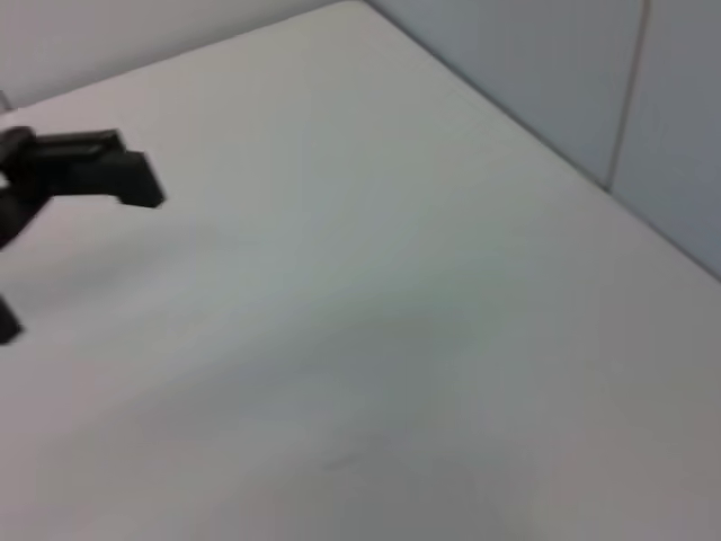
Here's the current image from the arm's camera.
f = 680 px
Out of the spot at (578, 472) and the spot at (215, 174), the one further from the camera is the spot at (215, 174).
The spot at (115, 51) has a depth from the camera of 67 cm.
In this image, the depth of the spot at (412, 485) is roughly 37 cm.
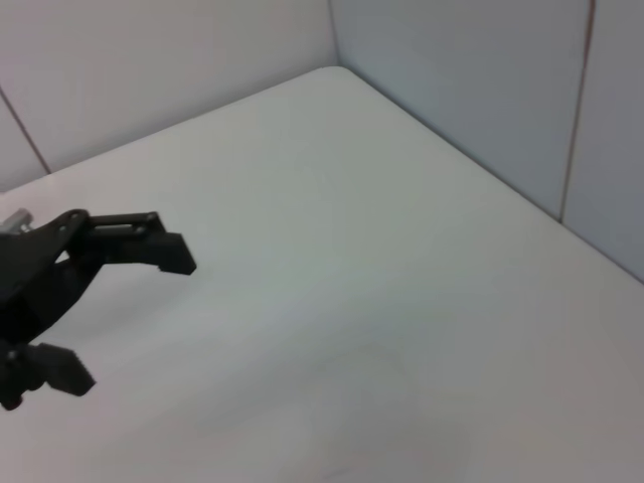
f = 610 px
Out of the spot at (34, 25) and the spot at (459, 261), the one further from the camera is the spot at (34, 25).
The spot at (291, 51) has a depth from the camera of 76 cm.
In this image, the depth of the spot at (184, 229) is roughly 59 cm.
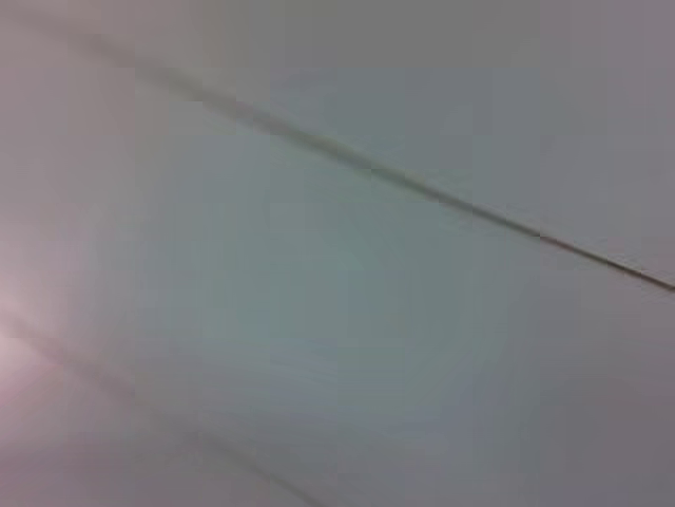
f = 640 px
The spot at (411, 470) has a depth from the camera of 50 cm.
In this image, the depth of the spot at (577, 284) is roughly 46 cm.
